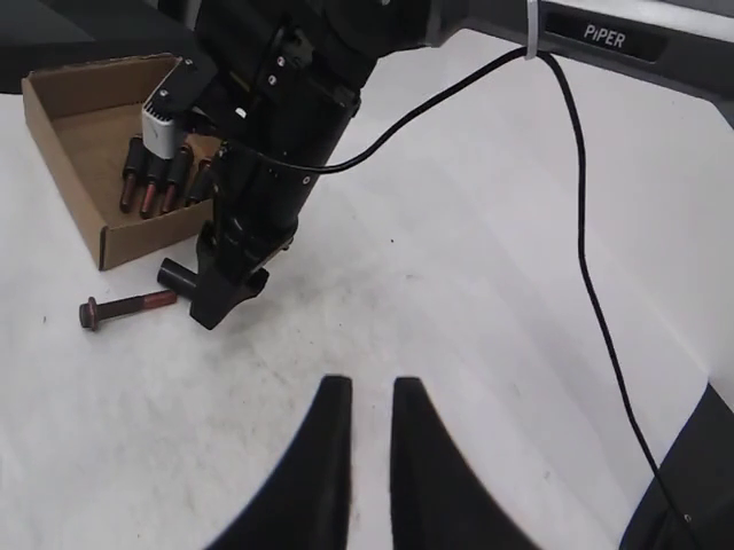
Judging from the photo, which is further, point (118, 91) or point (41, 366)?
point (118, 91)

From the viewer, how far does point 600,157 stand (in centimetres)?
67.2

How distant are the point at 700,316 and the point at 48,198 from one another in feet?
2.09

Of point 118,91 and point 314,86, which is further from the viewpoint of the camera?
point 118,91

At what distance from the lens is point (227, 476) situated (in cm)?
35.7

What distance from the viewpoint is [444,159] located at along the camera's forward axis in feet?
2.20

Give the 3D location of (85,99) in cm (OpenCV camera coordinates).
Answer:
(-24.3, -13.1, 49.3)

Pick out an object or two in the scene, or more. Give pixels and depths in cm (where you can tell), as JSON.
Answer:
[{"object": "cardboard box", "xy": [57, 138]}, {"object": "bolt", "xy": [127, 307], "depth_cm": 39.3}]

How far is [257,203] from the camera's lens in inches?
13.18

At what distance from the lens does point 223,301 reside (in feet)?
1.22

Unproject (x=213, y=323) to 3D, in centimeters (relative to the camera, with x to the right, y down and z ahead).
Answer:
(-10.5, 5.0, 38.8)

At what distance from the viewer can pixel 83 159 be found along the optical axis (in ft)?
1.54

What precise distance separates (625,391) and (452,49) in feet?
1.77

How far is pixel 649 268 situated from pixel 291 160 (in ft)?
1.61

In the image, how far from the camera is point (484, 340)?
0.52m

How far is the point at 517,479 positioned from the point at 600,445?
99mm

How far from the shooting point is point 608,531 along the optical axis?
434 millimetres

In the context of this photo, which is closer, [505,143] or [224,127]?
[224,127]
